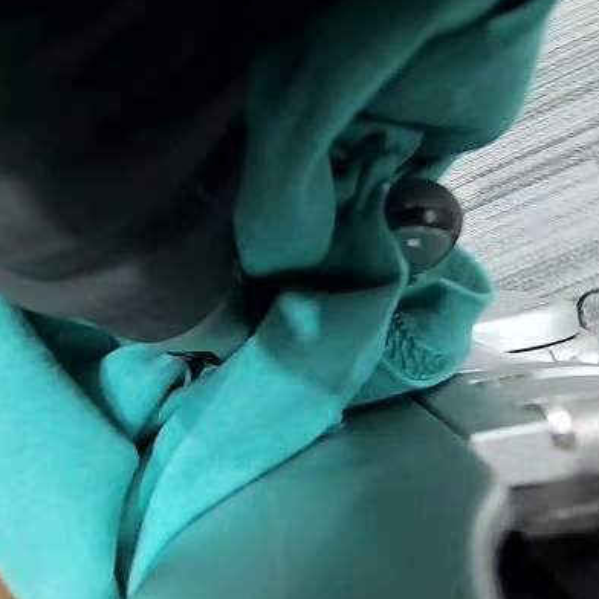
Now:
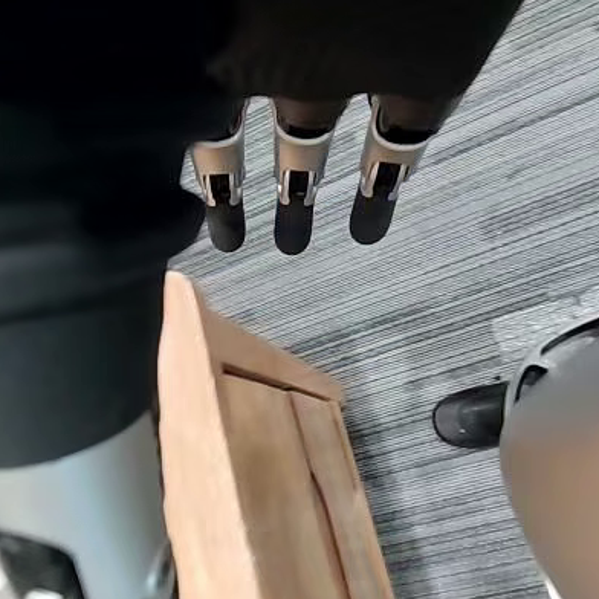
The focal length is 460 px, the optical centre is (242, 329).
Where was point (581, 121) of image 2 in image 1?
hidden
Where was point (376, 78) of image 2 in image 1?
on the gripper
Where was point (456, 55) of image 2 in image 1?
on the gripper
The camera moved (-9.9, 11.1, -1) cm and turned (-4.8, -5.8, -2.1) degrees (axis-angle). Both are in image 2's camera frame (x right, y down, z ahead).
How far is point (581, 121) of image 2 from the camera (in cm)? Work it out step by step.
Match in image 1: hidden, so can't triangulate
Depth ~ 61.6 cm
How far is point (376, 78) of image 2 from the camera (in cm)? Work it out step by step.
Match in image 1: it moves with the camera, so can't triangulate
Depth ~ 7.3 cm
